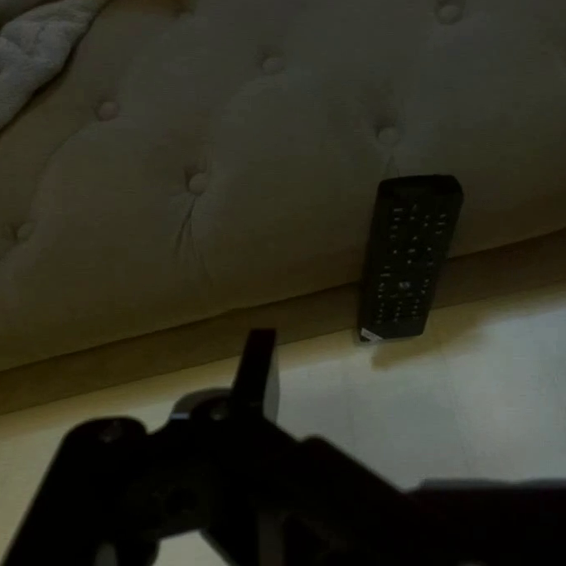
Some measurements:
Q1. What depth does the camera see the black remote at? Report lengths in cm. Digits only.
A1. 41.7

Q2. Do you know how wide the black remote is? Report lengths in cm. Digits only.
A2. 5.5

